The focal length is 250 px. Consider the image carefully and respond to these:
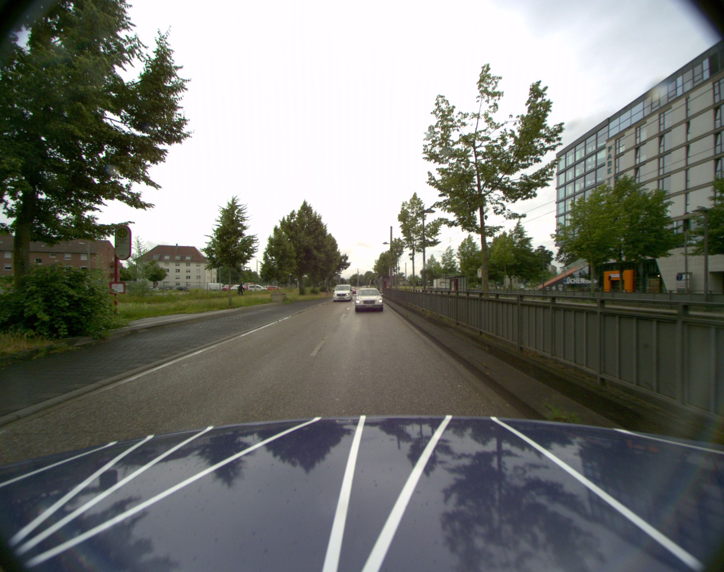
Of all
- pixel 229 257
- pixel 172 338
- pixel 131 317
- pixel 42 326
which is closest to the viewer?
pixel 42 326

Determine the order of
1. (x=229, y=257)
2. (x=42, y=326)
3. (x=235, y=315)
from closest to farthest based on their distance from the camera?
(x=42, y=326) → (x=235, y=315) → (x=229, y=257)

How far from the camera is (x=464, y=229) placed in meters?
7.43

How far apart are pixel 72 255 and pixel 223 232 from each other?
74.0 meters

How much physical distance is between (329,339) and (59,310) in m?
6.62

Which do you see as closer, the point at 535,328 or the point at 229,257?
the point at 535,328

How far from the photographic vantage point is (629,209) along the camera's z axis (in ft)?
77.9

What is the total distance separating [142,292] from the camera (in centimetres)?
2260

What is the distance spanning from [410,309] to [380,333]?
5128 mm

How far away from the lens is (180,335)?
868 cm

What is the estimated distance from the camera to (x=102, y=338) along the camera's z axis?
6949mm

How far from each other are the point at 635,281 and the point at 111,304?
185 feet

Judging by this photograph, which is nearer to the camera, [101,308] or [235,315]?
[101,308]

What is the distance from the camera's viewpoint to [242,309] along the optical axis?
53.6 ft

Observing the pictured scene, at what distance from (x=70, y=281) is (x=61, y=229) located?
2603 millimetres

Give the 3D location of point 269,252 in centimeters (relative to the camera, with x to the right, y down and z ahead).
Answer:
(-947, -359, 2550)

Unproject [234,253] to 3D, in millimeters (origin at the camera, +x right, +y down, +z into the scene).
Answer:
(-7980, -2180, 15723)

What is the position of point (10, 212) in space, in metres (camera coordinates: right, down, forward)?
(-9.83, -2.13, 7.08)

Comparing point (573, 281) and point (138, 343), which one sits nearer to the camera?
point (138, 343)

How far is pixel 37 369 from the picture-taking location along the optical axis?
5026 mm

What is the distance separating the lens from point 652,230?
2384 centimetres

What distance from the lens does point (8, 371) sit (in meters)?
4.93

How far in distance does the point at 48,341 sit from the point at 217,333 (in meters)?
3.83
